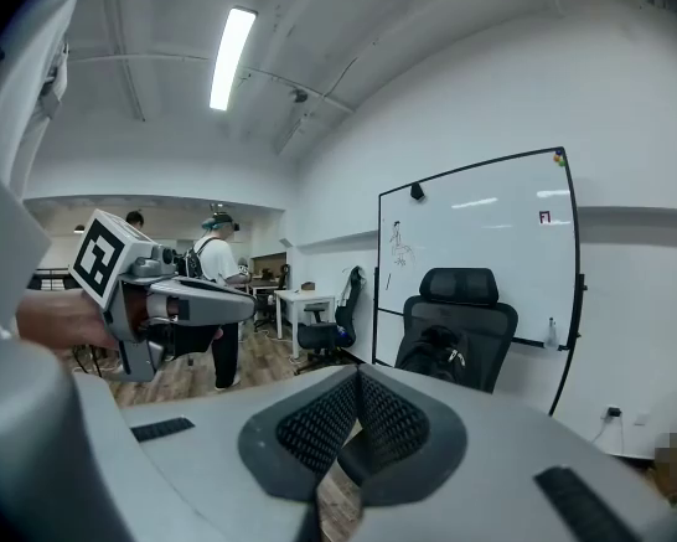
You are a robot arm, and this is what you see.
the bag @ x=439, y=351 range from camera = 0.566m.
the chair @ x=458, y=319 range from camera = 0.746m.
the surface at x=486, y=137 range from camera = 0.772m.
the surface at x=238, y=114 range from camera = 2.174m.
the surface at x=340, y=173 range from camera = 2.121m.
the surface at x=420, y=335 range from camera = 0.610m.
